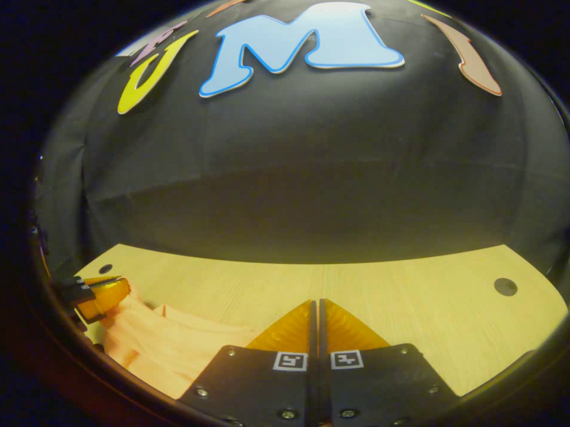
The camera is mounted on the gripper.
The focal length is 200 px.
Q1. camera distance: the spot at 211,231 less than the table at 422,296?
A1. No

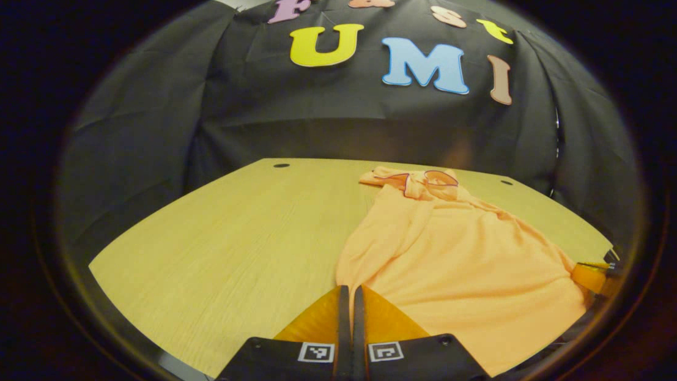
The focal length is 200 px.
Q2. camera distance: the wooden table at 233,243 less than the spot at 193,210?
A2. Yes

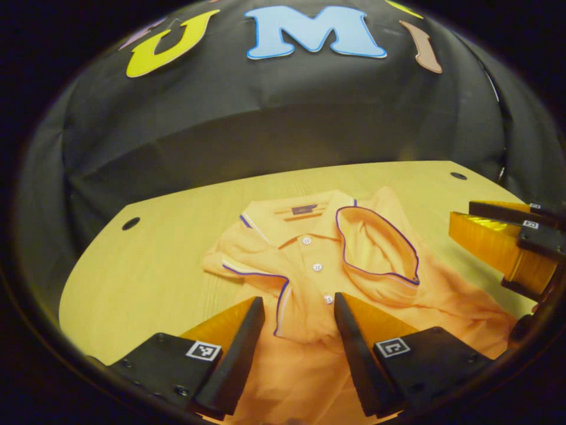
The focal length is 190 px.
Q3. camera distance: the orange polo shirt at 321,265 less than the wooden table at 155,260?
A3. Yes

